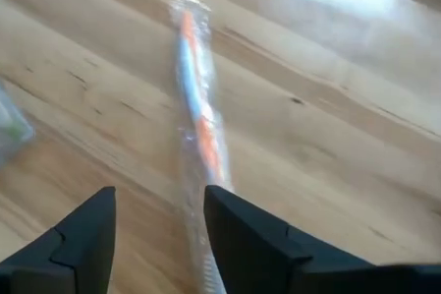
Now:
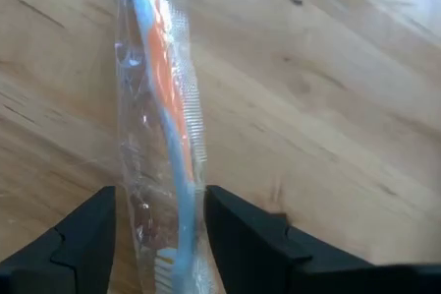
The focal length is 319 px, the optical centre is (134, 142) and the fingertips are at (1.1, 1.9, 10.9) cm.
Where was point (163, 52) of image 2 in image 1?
[207, 133]
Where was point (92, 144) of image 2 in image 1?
[164, 187]
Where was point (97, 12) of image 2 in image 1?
[168, 110]
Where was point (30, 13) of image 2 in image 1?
[129, 111]
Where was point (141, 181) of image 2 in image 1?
[194, 210]
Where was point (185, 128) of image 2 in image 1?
[221, 178]
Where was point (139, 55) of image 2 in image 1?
[193, 134]
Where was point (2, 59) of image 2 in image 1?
[113, 135]
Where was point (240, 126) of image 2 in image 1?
[258, 180]
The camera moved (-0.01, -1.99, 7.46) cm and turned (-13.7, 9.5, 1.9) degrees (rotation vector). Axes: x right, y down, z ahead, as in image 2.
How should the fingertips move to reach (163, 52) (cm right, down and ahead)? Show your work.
In image 1: (207, 133)
Lens distortion: small, but there's too little parallax to triangulate reliably
Depth ≈ 11.2 cm
Right of the camera = (x − centre x) × depth ÷ focal length = (163 − 134) × 11.2 ÷ 319 = 1.0 cm
Down from the camera = (y − centre y) × depth ÷ focal length = (52 − 142) × 11.2 ÷ 319 = -3.2 cm
Offset = (right, down, depth) − fingertips = (1.0, -3.2, 11.2) − (1.1, 1.9, 10.9) = (-0.1, -5.1, 0.3) cm
Is that point where the fingertips would close? no
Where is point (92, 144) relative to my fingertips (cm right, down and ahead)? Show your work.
In image 1: (164, 187)
Lens distortion: small
Corrected for the turn = (164, 187) rotated by (13.7, -9.5, -1.9) degrees = (111, 110)
Disparity in y = 110 − 144 = -34 px
Pixels from centre = 110 − 142 = -32 px
Depth = (focal length × move down − pixels from centre × move ahead) ÷ disparity = (319 × (-1.99) − (-32) × 7.46) ÷ (-34) = (-634.81 − (-238.72)) ÷ (-34) = -396.09 ÷ (-34) = 11.6 cm
Right of the camera = (x − centre x) × depth ÷ focal length = (92 − 134) × 11.6 ÷ 319 = -1.5 cm
Down from the camera = (y − centre y) × depth ÷ focal length = (144 − 142) × 11.6 ÷ 319 = 0.1 cm
Offset = (right, down, depth) − fingertips = (-1.5, 0.1, 11.6) − (1.1, 1.9, 10.9) = (-2.6, -1.8, 0.7) cm
Is that point where the fingertips would close? maybe
